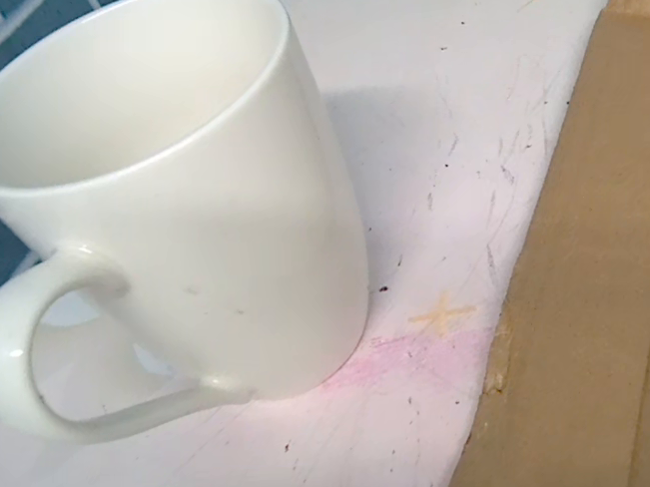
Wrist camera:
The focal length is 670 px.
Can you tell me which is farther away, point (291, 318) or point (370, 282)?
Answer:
Point (370, 282).
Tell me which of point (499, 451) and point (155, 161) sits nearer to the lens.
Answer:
Point (155, 161).
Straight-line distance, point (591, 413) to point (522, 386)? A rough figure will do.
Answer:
23mm.
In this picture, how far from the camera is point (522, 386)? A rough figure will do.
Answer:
201mm.
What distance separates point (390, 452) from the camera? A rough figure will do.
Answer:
208mm.
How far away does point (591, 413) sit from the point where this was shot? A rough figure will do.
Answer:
186mm.
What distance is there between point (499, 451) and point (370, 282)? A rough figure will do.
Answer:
86mm.
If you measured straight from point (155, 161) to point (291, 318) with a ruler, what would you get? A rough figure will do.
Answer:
64mm.
